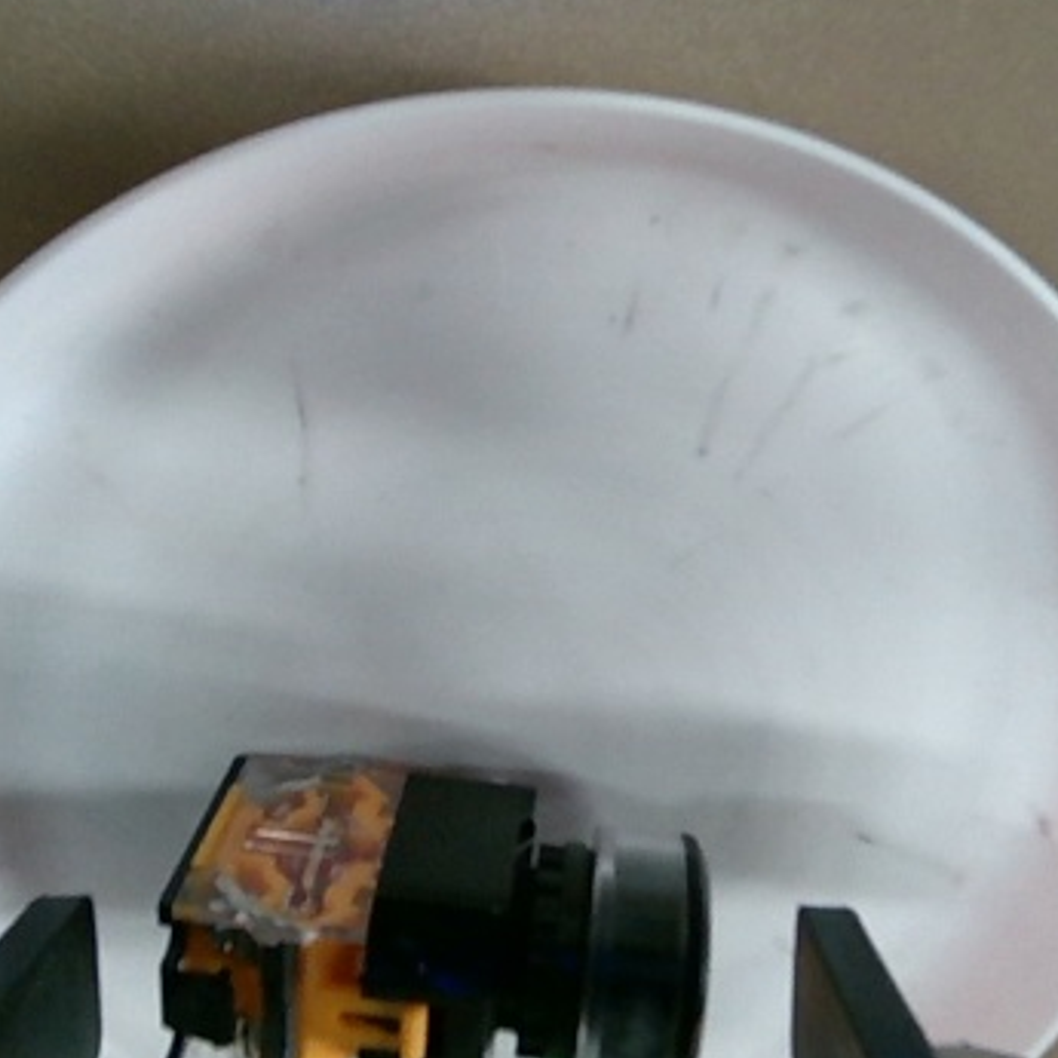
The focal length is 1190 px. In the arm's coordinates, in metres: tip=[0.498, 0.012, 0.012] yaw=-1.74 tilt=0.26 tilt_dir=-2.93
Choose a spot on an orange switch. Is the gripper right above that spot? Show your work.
Orange switch: pixel (421, 930)
Going straight down, the gripper lands at: (457, 934)
Error right in the image ~ -0.004 m
Error up in the image ~ 0.013 m
Image right, in the arm's axes = (cos(yaw), sin(yaw)) = (cos(-1.74), sin(-1.74)) = (-0.168, -0.986)
Image up, in the arm's axes = (-sin(yaw), cos(yaw)) = (0.986, -0.168)
Move = error right * image right + error up * image up = -0.004 * (-0.168, -0.986) + 0.013 * (0.986, -0.168) = (0.013, 0.002) m
Target = tip + move = (0.498, 0.012) + (0.013, 0.002) = (0.511, 0.014) m
Distance to move = sqrt(0.013**2 + 0.002**2) = 0.013 m
Lined up (within 0.02 m)? 0.013 < 0.02, so yes
